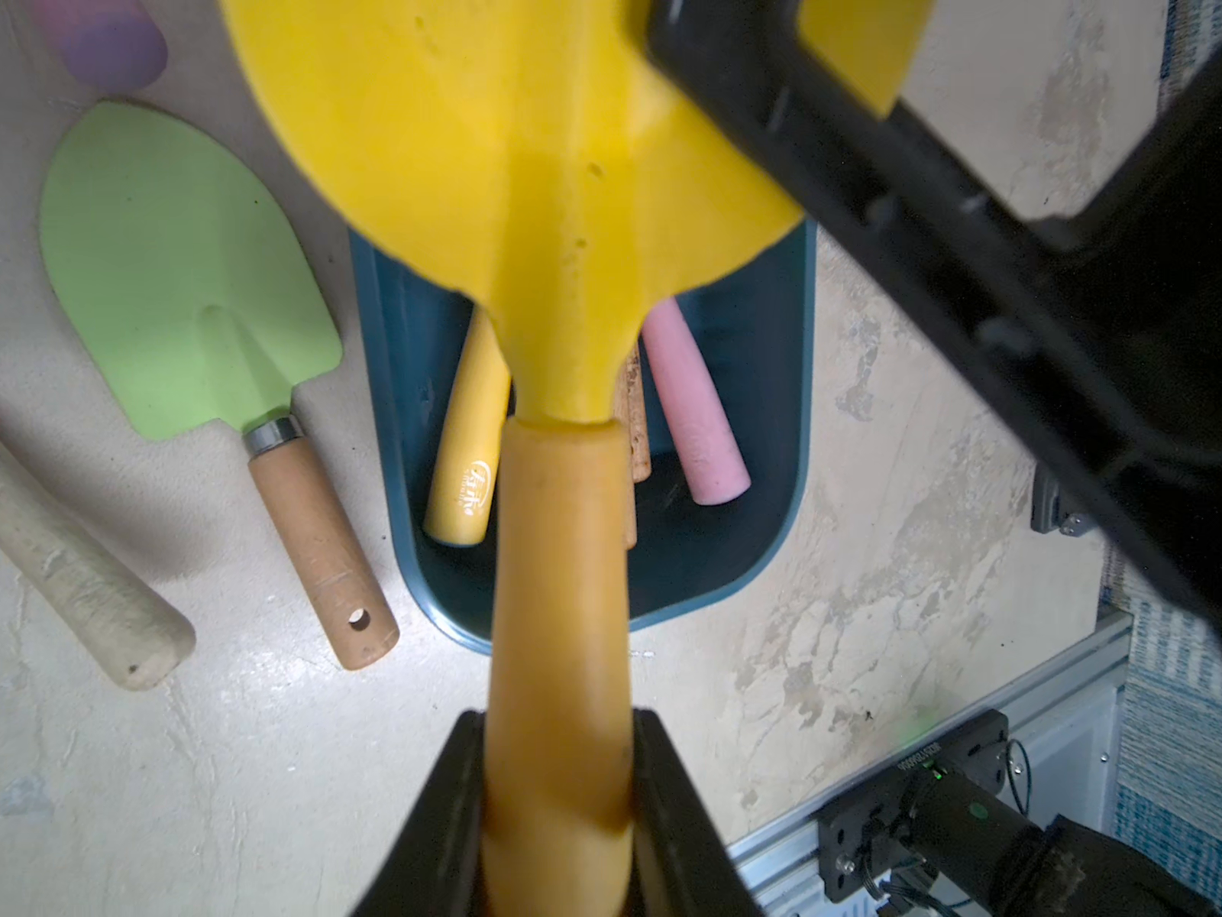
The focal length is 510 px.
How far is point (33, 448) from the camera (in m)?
0.17
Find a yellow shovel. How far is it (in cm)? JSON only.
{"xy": [489, 131], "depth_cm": 5.7}
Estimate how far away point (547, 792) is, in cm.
6.1
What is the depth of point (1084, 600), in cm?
45.6
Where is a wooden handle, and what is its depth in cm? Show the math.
Position in the image: (291, 479)
Edges: (276, 447), (376, 660)
Size in the image = √((376 - 276)² + (660 - 447)²) = 235 px
Real size ≈ 7.8 cm
Depth = focal length × real size / size in the image = 510 × 7.8 / 235 = 16.9 cm
